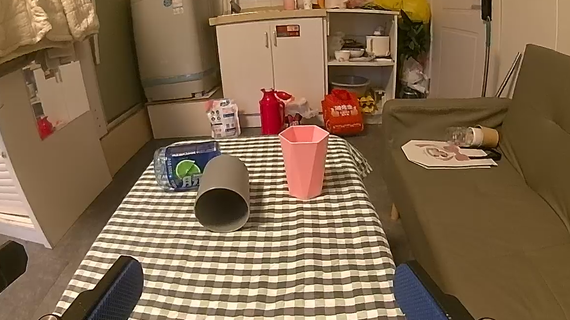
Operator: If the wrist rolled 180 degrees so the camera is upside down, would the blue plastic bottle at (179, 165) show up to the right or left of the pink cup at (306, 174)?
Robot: Right
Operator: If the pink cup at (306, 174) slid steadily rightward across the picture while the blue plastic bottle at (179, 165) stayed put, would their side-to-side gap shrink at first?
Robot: No
